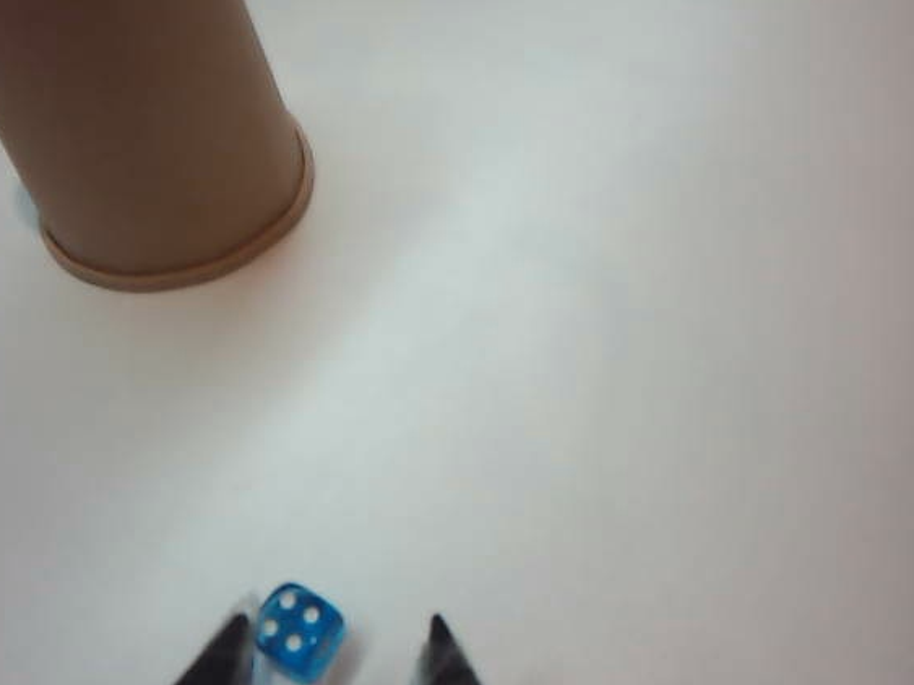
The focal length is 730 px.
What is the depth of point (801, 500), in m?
0.134
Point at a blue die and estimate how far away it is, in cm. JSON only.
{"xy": [299, 624], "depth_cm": 11.8}
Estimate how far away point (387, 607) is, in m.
0.131
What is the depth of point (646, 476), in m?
0.140
